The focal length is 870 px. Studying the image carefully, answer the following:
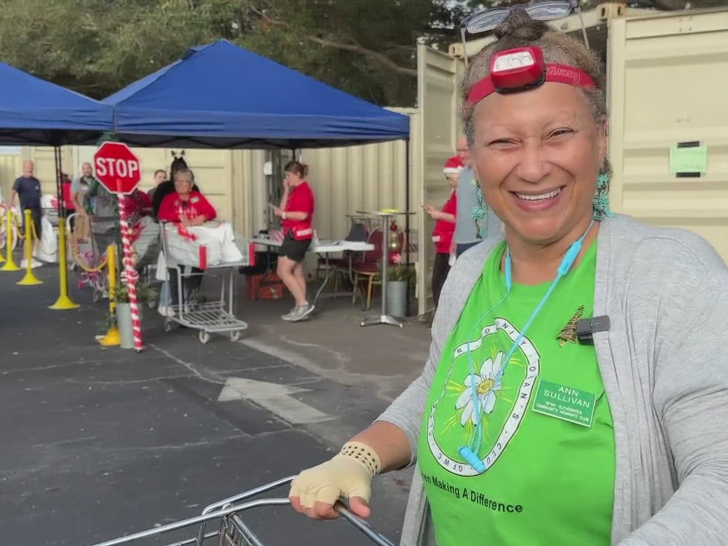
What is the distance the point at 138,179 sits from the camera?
325 inches

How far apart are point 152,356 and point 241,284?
5.40 m

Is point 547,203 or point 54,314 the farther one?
point 54,314

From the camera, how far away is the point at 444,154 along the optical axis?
9536mm

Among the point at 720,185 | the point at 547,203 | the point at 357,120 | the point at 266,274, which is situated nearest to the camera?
the point at 547,203

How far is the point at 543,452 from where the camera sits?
1.36 m

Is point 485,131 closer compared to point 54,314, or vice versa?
point 485,131

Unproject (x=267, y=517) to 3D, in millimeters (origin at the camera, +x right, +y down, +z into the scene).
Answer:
(-451, 1138, 4060)

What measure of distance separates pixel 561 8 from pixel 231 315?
7.23 m

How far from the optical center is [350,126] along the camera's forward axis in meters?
8.79

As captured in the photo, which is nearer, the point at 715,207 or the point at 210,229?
the point at 715,207

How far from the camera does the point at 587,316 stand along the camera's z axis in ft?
4.58

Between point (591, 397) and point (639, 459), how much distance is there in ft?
0.37

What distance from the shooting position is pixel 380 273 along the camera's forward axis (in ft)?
34.5

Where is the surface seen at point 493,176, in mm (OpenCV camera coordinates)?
(226, -170, 1531)

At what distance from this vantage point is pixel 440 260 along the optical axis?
8.68 metres

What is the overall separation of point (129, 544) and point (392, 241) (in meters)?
6.60

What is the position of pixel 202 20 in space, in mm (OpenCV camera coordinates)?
(-2698, -4231, 14611)

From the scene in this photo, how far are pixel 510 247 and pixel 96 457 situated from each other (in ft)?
13.1

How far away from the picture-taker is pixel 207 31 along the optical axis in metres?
14.7

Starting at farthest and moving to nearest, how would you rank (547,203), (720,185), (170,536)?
(720,185)
(170,536)
(547,203)

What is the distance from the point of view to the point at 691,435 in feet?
3.99

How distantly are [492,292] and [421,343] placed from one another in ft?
22.3
